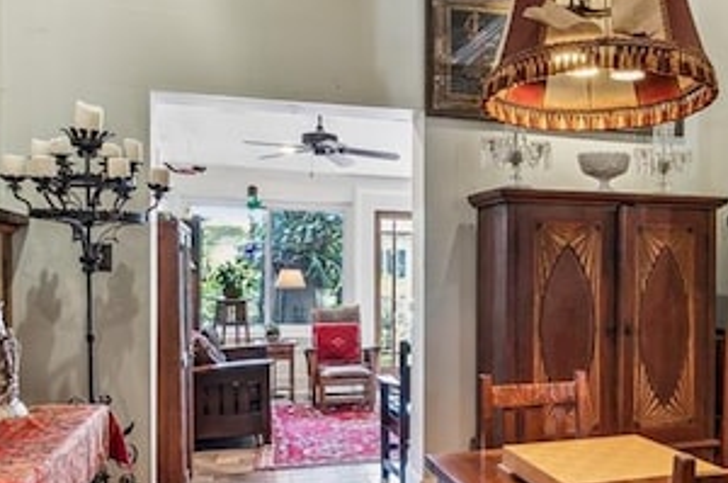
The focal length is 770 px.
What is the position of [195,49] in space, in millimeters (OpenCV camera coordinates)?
(-787, -936, 4049)

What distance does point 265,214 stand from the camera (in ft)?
31.4

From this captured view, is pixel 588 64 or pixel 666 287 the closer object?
pixel 588 64

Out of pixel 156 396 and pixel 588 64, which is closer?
pixel 588 64

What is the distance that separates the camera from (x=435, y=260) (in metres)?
4.14

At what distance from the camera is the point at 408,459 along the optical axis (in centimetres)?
439

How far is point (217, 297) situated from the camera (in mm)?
9365

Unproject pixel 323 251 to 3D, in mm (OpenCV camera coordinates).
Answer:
(-421, 128, 9548)

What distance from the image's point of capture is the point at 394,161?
8.06 metres

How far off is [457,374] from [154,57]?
2.20m

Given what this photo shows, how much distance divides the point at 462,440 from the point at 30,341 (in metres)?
2.15

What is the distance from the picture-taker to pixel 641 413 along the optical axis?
3725 millimetres

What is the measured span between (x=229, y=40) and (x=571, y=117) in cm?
234

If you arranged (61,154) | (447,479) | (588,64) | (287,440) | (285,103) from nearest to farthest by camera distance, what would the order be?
(588,64) < (447,479) < (61,154) < (285,103) < (287,440)

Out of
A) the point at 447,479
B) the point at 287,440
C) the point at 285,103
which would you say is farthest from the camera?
the point at 287,440

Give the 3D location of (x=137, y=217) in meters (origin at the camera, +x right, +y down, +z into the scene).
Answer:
(-1.01, -0.10, 3.84)

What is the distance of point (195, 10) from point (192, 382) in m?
2.66

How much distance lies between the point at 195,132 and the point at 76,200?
12.7 feet

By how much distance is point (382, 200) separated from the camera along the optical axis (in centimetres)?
939

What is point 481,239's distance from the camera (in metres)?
4.09

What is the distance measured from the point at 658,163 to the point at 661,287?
85 cm

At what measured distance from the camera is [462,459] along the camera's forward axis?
2.31 meters
